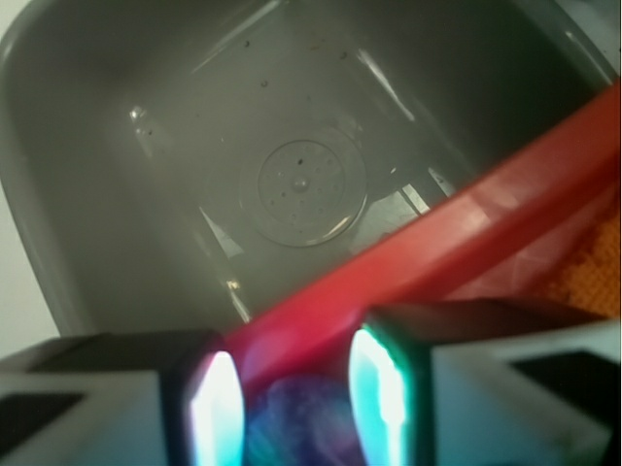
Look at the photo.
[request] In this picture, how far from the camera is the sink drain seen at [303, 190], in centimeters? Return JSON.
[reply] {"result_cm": 15.0}
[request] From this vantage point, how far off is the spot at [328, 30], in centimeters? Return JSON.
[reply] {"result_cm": 15.5}
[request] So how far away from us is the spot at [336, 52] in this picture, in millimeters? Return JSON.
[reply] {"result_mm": 154}
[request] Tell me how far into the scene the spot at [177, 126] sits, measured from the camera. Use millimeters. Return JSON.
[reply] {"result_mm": 162}
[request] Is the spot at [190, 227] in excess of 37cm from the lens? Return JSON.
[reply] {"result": false}
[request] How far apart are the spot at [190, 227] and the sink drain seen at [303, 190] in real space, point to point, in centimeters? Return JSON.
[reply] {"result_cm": 5.6}
